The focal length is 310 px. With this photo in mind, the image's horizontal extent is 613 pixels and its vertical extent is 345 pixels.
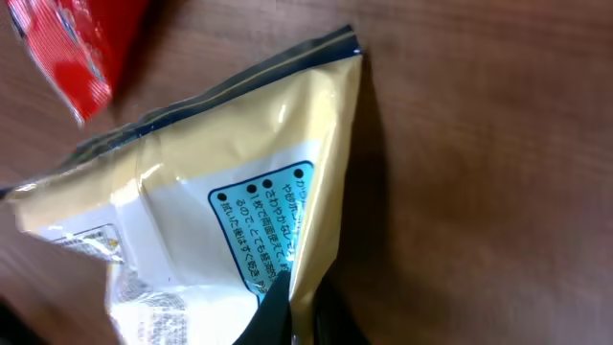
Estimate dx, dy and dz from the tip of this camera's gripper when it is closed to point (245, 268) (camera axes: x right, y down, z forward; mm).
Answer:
(-18, -5, 0)

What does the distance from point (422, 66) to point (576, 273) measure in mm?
57

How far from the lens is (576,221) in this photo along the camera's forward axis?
0.213 feet

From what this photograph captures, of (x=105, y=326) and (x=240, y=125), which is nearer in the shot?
(x=240, y=125)

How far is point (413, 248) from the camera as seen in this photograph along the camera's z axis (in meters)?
0.085

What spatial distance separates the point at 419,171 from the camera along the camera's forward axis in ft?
0.252

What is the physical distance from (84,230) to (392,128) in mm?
117

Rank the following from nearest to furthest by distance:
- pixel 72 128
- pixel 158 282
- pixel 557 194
pixel 557 194 → pixel 158 282 → pixel 72 128

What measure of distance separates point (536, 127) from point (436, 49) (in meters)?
0.026

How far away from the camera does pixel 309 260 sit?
76mm

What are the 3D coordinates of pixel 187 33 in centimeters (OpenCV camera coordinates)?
(-3.6, -4.3, 9.6)

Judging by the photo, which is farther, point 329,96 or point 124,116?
point 124,116

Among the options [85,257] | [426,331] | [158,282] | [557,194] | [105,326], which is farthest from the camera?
[105,326]

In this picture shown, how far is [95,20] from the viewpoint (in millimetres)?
99

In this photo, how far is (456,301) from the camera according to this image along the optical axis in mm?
84

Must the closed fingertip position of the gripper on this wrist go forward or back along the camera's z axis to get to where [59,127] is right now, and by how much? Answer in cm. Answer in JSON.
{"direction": "forward", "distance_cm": 5.9}

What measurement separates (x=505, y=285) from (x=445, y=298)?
0.016 meters

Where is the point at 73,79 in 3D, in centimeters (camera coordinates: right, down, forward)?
(-8.9, -3.6, 11.9)

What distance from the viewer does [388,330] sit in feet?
0.325

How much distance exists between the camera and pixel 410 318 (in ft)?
0.307

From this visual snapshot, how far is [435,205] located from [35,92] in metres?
0.189

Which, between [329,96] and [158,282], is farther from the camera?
[158,282]

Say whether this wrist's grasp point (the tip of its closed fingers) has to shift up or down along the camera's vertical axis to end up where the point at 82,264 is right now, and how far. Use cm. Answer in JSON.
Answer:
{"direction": "down", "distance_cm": 2.6}

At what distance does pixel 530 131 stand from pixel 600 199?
0.062ft

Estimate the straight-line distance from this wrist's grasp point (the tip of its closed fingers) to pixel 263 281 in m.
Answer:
0.012

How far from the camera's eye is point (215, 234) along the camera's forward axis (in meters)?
0.093

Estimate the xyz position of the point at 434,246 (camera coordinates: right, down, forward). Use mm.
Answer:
(34, 20, 82)
